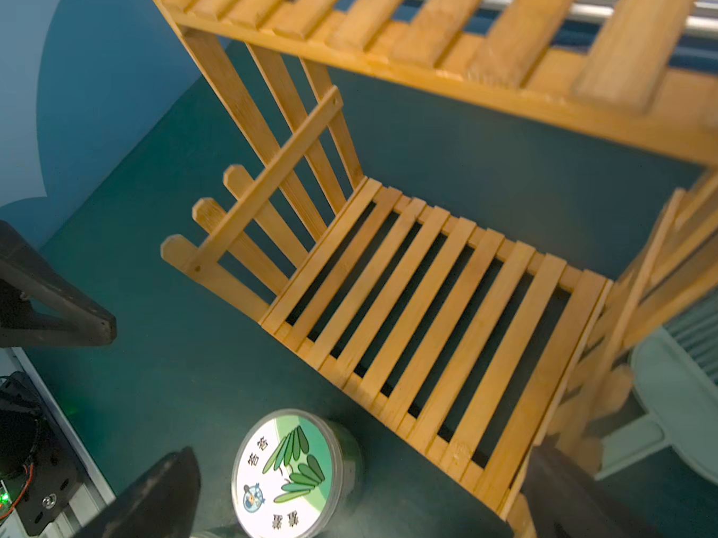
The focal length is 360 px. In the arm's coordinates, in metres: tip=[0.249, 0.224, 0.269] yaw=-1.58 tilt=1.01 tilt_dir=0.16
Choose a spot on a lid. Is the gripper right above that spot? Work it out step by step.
Lid: at (284, 497)
Going straight down, the gripper lands at: (434, 487)
Gap right in the image ≈ -0.102 m
Gap up in the image ≈ -0.008 m
Image right, in the arm's axes = (cos(yaw), sin(yaw)) = (cos(-1.58), sin(-1.58)) = (-0.009, -1.000)
Image up, in the arm's axes = (-sin(yaw), cos(yaw)) = (1.000, -0.009)
Move = gap right × image right + gap up × image up = -0.102 × (-0.009, -1.000) + (-0.008) × (1.000, -0.009) = (-0.007, 0.102) m
Target = tip + move = (0.249, 0.224) + (-0.007, 0.102) = (0.242, 0.326) m
Length of the move = √((-0.007)² + 0.102²) = 0.102 m
Lined up (within 0.02 m)? 0.102 ≥ 0.02, so no
